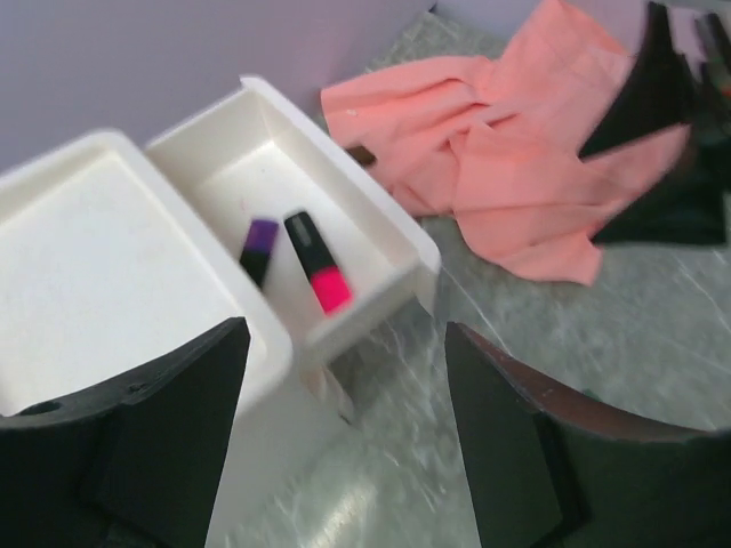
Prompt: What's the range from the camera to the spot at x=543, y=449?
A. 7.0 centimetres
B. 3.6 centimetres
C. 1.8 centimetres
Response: A

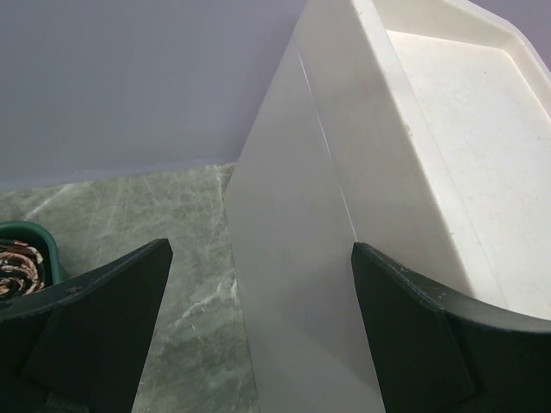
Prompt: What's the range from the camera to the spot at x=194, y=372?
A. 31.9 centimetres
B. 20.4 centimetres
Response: A

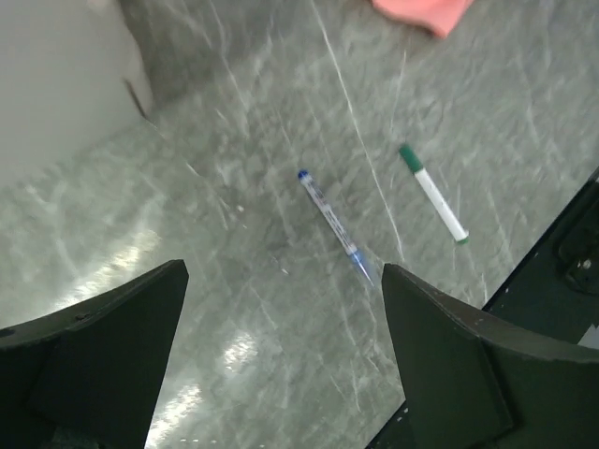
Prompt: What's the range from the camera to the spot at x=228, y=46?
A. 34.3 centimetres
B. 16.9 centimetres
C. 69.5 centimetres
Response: A

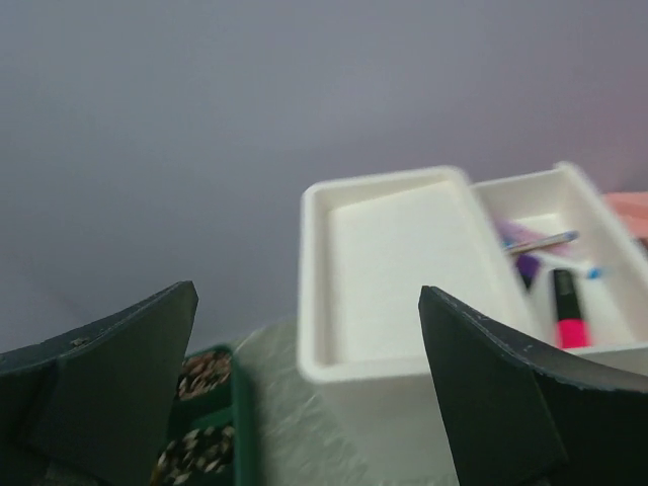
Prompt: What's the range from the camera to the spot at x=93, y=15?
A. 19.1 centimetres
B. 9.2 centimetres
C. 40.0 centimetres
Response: C

